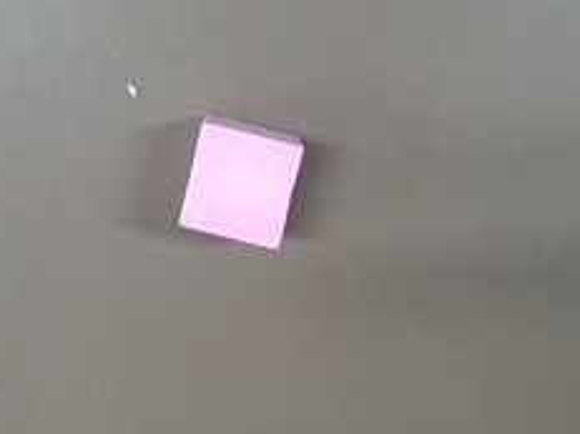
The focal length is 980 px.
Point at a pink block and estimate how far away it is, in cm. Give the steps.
Location: (244, 169)
Edges: (228, 236), (254, 129)
Size in the image = sqrt((254 - 228)^2 + (236 - 129)^2) = 110 px
Real size: about 6.4 cm
Depth = focal length * real size / size in the image = 980 * 6.4 / 110 = 57.0 cm
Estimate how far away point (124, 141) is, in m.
0.620
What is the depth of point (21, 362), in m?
0.637
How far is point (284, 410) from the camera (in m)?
0.636
